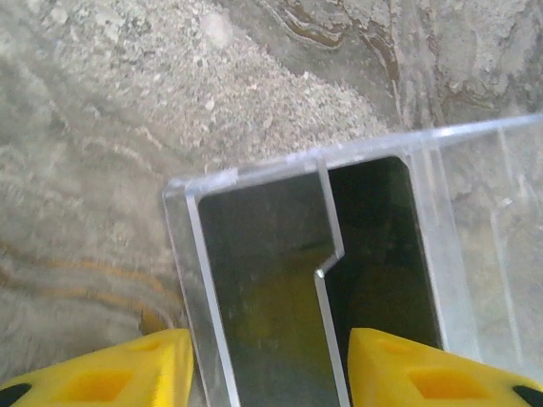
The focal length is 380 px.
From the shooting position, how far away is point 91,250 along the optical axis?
9.3 centimetres

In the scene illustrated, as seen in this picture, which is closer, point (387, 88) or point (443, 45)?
point (387, 88)

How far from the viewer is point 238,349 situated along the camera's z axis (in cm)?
11.0

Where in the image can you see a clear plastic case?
(474, 222)

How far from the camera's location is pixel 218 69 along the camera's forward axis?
12.3cm

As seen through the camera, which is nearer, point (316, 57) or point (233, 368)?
point (233, 368)

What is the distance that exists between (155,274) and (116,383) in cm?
3.6

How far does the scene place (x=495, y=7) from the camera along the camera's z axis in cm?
27.5

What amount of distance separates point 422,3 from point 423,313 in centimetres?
18.7

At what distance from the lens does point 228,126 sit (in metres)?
0.12

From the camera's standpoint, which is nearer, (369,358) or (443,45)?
(369,358)

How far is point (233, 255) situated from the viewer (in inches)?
4.39

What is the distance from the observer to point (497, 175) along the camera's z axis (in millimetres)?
244

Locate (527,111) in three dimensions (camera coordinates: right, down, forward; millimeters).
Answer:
(197, -70, 289)

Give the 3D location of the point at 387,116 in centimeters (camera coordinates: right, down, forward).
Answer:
(5.4, -4.1, 17.7)

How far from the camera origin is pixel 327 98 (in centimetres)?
15.3

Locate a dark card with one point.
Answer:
[260, 265]

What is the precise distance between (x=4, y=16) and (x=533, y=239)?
0.32 meters

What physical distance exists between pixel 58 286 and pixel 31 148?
0.03 m
